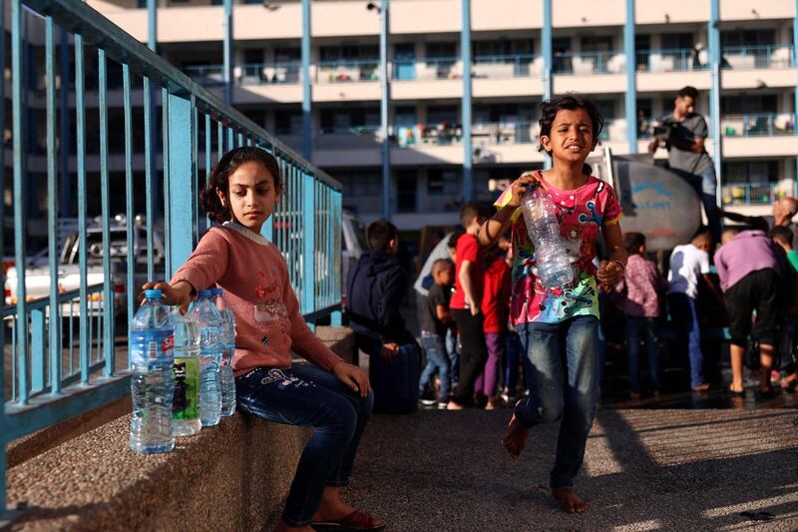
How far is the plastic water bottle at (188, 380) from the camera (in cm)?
289.6
